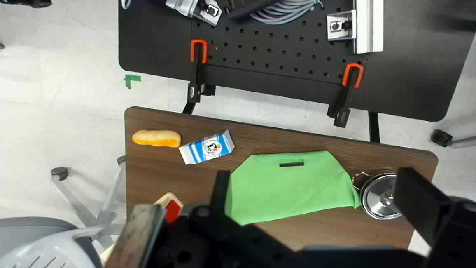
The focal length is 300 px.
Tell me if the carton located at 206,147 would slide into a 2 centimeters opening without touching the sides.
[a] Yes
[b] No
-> [b]
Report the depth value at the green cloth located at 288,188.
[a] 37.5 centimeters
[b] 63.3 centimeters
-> [b]
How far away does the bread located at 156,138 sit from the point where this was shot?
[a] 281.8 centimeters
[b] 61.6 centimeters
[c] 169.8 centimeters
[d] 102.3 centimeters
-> [b]
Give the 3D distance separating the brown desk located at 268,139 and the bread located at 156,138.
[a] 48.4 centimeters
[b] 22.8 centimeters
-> [b]
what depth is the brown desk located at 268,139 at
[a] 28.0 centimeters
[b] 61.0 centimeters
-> [b]
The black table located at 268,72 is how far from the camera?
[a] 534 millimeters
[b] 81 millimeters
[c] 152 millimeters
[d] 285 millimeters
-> [a]
